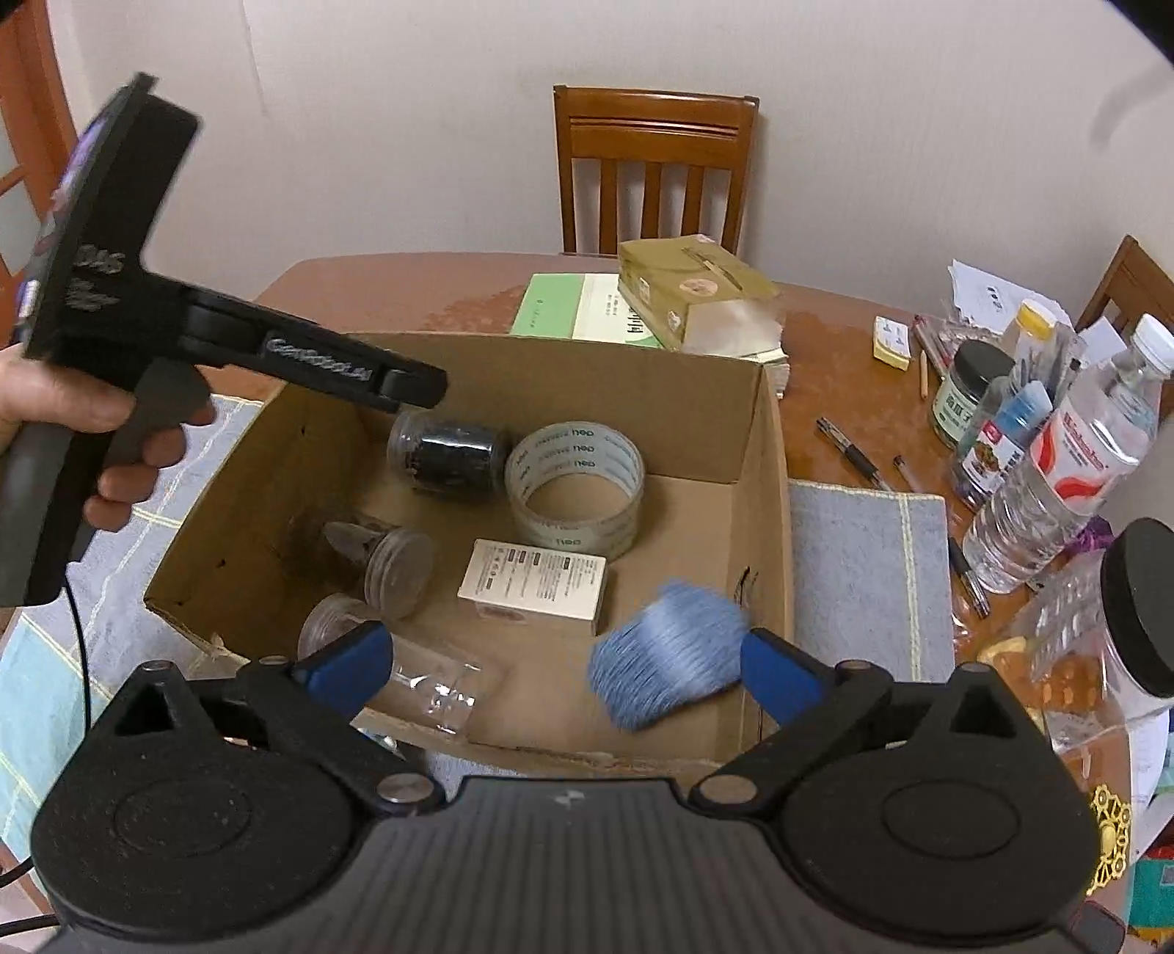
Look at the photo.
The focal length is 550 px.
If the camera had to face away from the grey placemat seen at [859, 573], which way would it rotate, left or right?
Left

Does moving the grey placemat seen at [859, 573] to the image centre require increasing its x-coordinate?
No

